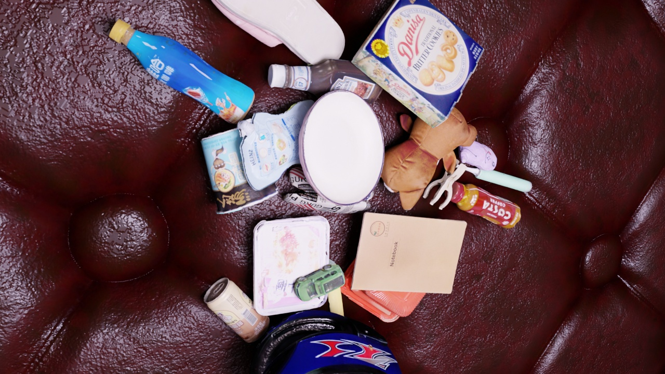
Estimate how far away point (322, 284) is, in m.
0.82
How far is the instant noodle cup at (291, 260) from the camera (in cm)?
85.3
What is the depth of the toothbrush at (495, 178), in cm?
99.8
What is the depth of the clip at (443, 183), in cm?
93.2
